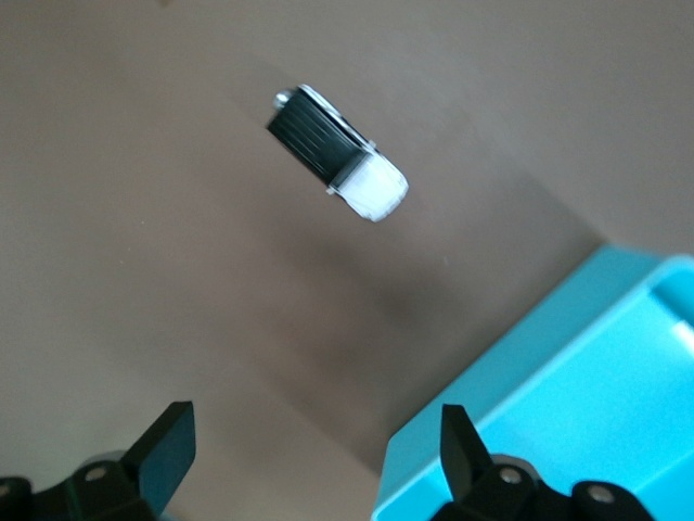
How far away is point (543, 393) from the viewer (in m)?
0.417

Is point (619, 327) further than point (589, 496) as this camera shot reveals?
Yes

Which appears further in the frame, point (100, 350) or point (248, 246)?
point (100, 350)

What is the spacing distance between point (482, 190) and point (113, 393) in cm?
45.7

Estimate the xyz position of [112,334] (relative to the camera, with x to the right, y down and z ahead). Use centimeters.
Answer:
(-26.2, 8.0, 45.9)

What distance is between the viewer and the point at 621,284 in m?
0.298

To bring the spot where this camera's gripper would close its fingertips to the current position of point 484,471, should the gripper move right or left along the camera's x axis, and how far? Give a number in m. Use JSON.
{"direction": "right", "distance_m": 0.047}

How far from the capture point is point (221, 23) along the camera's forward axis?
1.209ft

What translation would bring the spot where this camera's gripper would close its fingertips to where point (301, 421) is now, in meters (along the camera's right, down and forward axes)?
(-0.041, 0.114, 0.292)

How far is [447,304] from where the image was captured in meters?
0.405

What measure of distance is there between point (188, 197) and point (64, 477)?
0.401 meters

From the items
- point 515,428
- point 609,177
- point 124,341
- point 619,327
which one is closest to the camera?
point 609,177

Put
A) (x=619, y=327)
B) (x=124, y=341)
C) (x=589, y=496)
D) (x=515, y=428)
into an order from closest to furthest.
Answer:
(x=589, y=496), (x=619, y=327), (x=515, y=428), (x=124, y=341)

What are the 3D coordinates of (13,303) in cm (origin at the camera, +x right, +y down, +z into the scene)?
(-37.6, 4.6, 46.5)

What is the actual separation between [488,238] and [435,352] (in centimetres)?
12.4

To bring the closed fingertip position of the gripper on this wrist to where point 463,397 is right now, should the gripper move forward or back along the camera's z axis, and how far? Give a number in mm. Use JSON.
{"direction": "forward", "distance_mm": 212}

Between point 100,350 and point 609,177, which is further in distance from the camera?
point 100,350

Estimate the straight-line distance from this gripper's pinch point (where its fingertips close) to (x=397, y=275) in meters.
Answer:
0.252

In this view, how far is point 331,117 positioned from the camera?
0.337 metres

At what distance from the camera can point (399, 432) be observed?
17.31 inches

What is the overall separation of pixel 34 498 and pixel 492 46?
0.395 metres

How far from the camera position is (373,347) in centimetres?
42.5

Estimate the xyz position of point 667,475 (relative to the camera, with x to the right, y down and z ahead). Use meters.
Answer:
(0.318, 0.214, 0.417)

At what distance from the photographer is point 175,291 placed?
437 millimetres

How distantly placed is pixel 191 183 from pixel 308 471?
336 millimetres

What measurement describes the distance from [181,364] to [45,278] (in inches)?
6.89

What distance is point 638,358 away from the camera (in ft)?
1.302
